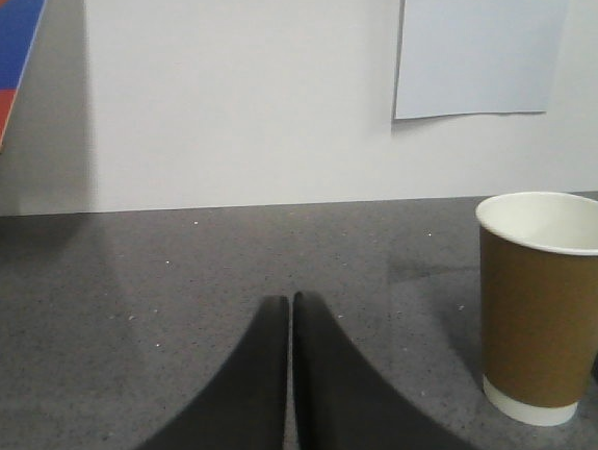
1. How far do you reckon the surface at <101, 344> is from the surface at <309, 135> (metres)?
I get 0.372 metres.
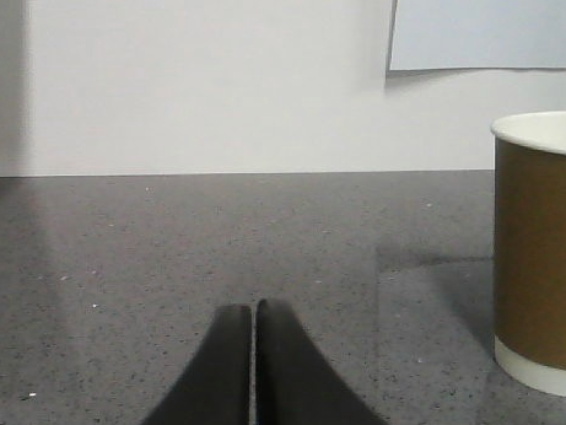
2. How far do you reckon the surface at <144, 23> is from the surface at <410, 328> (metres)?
I get 0.430 metres.
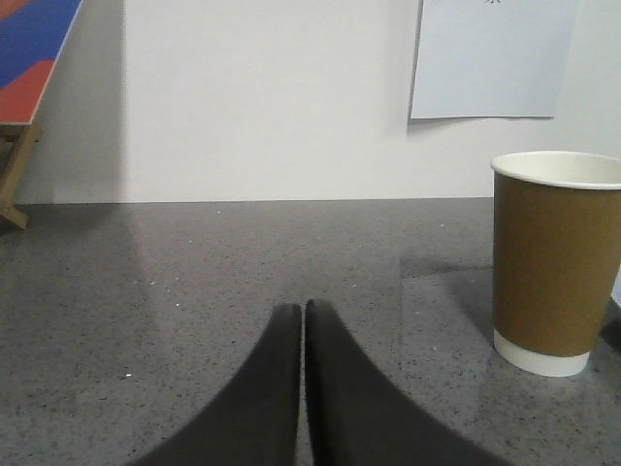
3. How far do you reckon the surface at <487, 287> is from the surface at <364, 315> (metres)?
I get 0.124 metres.
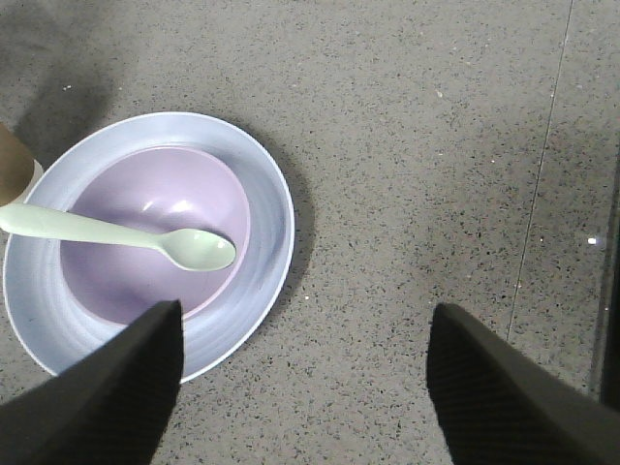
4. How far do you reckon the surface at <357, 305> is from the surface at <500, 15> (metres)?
I get 0.315 metres.
